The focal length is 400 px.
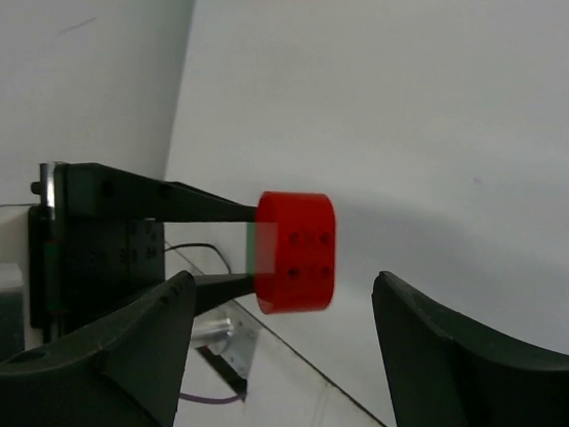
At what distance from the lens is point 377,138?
42.3cm

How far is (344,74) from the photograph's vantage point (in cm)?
45.8

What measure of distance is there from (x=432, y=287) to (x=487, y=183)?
0.107 meters

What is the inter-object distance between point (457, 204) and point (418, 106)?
10.4 centimetres

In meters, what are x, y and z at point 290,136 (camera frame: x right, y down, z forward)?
(0.008, -0.100, 0.522)

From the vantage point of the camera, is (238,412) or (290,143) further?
(238,412)

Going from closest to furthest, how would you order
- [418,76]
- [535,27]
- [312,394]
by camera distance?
[535,27]
[418,76]
[312,394]

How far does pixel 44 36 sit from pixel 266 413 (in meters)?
0.681

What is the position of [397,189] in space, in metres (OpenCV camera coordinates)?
(0.113, -0.024, 0.403)

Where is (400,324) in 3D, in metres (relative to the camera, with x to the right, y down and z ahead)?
(0.033, 0.032, 0.114)

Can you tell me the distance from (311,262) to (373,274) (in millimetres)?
242

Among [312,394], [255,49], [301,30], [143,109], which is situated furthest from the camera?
[143,109]

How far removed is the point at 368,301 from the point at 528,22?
28.9 cm

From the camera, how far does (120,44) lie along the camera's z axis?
2.415ft

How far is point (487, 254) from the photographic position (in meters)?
0.337

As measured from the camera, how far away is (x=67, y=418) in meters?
0.062

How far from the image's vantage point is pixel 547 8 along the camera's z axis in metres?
0.310

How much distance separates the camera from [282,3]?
0.542 metres

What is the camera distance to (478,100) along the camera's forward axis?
13.66 inches

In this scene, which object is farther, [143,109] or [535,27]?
[143,109]

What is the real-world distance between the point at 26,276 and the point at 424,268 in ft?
1.060

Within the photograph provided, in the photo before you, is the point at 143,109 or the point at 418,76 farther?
the point at 143,109

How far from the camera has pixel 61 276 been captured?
16.4cm
